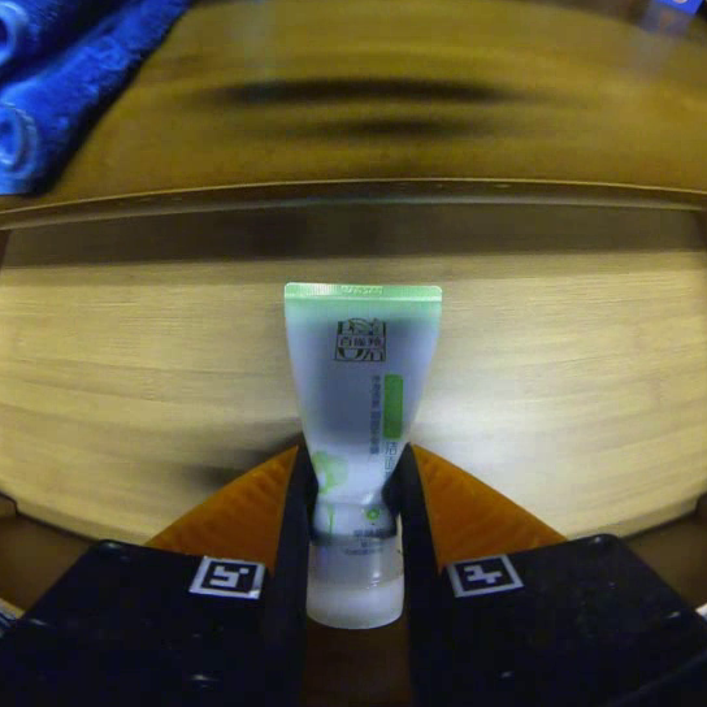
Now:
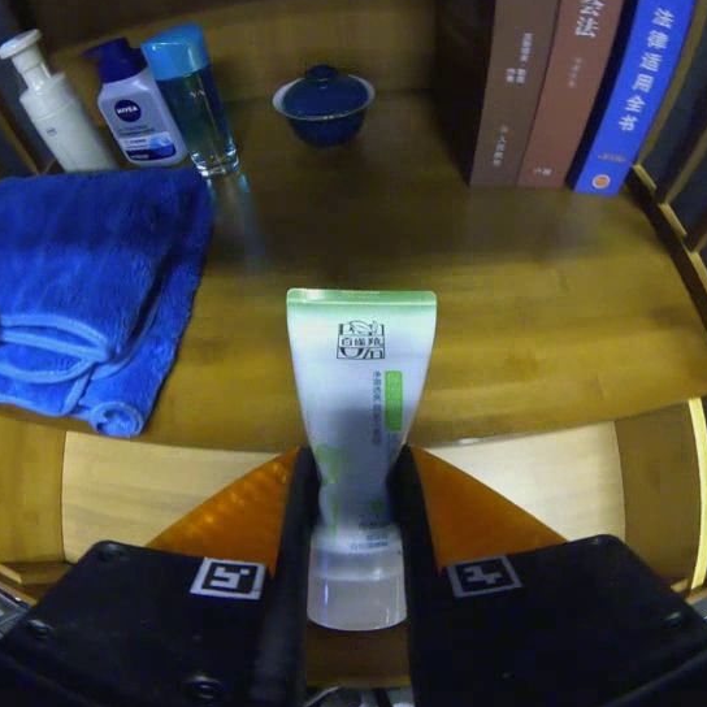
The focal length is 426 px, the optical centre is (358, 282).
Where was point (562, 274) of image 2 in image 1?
[670, 51]
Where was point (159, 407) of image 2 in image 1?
[80, 158]
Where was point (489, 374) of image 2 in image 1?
[632, 117]
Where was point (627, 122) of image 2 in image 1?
out of view
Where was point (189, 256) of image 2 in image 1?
out of view
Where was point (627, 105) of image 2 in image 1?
out of view
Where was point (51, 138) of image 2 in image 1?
out of view
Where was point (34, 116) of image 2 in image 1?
out of view
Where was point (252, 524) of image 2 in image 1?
on the gripper
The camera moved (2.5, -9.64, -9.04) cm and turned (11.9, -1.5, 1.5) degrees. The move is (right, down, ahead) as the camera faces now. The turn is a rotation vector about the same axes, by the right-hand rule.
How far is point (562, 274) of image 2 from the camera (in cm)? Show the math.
Same point in image 1: (670, 51)
Lens distortion: too large to triangulate
Depth by eye ≈ 24.1 cm
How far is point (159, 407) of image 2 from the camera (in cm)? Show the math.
Same point in image 1: (80, 158)
Lens distortion: too large to triangulate
Depth by eye ≈ 20.5 cm
